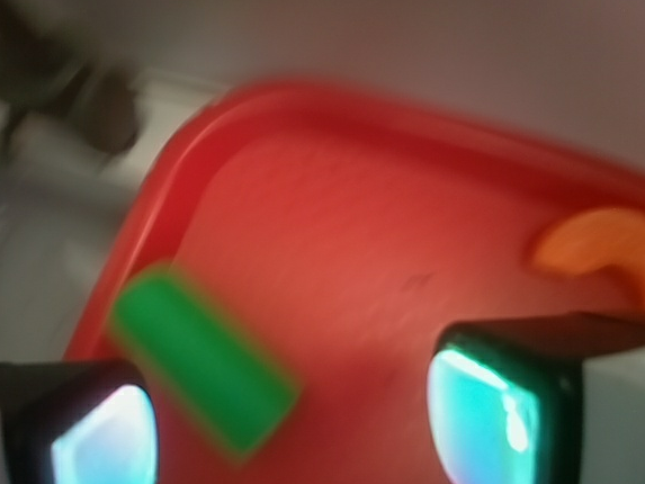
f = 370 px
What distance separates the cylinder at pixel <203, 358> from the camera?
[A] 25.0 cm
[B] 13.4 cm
B
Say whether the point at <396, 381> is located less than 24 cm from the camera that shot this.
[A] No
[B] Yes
B
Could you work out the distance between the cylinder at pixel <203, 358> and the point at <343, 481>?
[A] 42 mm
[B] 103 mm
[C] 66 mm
C
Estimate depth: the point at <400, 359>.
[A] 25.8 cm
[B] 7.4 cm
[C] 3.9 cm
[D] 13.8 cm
D
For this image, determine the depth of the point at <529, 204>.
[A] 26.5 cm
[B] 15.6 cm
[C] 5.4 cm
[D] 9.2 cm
B
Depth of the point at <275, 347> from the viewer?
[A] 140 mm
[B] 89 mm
A
